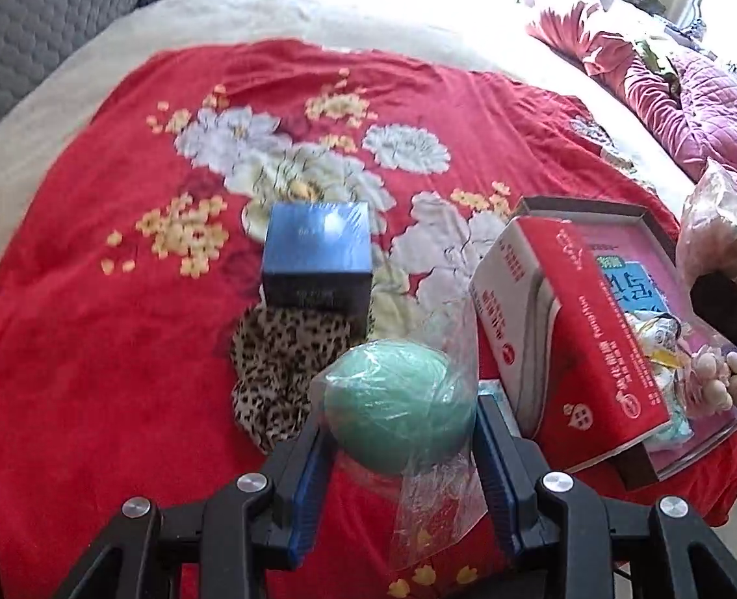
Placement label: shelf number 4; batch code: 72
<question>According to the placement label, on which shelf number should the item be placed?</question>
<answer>The item should be placed on shelf number 4.</answer>
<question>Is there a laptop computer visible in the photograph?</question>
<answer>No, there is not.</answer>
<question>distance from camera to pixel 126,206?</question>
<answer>33.3 centimeters.</answer>
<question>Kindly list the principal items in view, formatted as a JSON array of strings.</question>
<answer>["round green object in clear plastic", "blue box", "leopard-print fabric item", "red and white box", "shallow open box with assorted items", "red floral cloth", "black gripper"]</answer>
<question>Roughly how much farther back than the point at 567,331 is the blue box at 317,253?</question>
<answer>3.9 centimeters.</answer>
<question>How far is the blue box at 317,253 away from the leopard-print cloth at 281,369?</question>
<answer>8.2 centimeters.</answer>
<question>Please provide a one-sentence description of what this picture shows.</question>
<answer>A two-jawed gripper holds a round green object in clear plastic above a red floral cloth, on which several boxes and other small items are arranged.</answer>
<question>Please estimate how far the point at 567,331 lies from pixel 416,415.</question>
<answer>17.6 centimeters.</answer>
